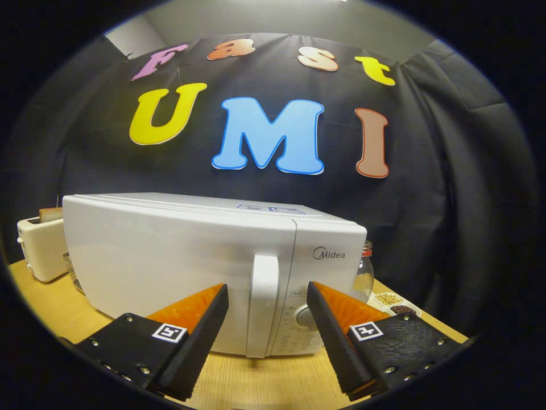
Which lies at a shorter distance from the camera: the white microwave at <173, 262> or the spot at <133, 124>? the white microwave at <173, 262>
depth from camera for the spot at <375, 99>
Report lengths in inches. about 21.1 inches
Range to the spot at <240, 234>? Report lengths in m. about 0.143 meters
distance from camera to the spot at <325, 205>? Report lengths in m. about 0.541 meters
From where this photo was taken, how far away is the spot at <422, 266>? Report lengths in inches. about 21.1 inches
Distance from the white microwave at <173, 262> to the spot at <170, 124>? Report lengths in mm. about 580 millimeters
